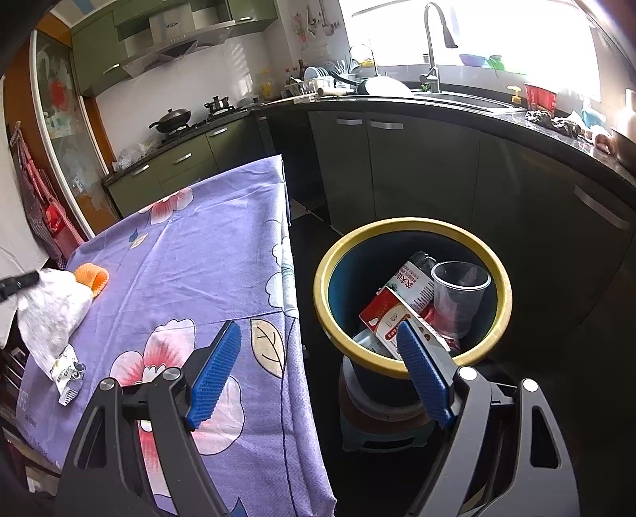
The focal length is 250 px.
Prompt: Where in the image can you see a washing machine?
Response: I can't tell, because I don't see any washing machine.

